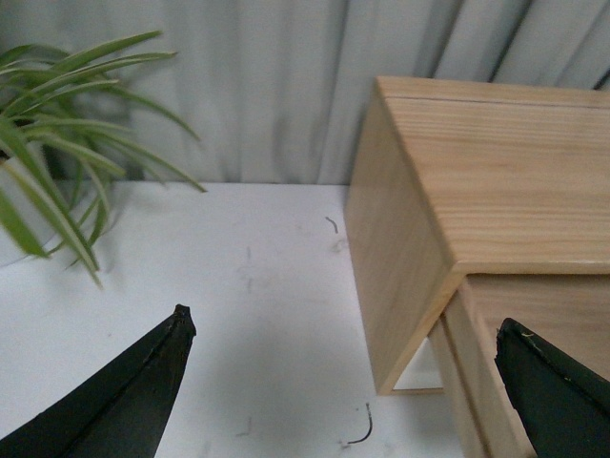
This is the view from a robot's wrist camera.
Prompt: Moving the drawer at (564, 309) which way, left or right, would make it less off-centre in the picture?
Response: left

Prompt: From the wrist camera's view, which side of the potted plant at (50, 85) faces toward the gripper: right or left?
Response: right

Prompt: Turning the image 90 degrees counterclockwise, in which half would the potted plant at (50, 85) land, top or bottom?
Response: bottom

